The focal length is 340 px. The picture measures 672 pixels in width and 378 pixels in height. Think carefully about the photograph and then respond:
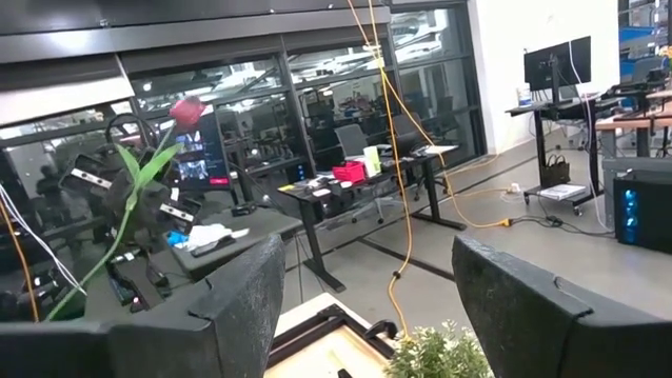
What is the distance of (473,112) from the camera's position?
5.634 metres

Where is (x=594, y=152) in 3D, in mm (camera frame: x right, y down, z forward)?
(2304, -329, 2959)

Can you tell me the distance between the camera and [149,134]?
3.316 metres

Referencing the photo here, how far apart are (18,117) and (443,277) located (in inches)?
140.63

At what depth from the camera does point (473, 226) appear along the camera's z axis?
10.974 feet

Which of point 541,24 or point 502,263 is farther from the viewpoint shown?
point 541,24

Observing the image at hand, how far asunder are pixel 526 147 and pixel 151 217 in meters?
6.317

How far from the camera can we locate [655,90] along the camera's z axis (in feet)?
8.257

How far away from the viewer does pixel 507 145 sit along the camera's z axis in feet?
18.390

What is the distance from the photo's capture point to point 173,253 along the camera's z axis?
135.2 cm

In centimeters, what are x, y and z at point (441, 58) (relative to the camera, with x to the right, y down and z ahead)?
(164.6, -202.8, 523.7)

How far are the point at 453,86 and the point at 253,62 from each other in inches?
127.78

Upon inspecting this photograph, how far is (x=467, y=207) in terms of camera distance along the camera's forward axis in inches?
151.57

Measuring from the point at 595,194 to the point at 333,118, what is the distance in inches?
111.56

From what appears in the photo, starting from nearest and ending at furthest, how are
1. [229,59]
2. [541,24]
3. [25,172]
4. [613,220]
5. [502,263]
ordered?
1. [502,263]
2. [613,220]
3. [25,172]
4. [229,59]
5. [541,24]

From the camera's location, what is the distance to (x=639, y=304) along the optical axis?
1.875m

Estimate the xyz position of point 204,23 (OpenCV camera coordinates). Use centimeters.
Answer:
(-126.9, -160.3, 330.3)

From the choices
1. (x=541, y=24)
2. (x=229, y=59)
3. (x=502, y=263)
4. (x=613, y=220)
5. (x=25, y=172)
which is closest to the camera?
(x=502, y=263)

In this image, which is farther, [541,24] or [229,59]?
[541,24]

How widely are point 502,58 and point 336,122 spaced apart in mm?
3043

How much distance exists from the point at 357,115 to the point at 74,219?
3.177 m

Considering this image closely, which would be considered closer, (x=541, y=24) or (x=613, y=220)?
(x=613, y=220)

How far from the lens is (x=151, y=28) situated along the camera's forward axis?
3.086m
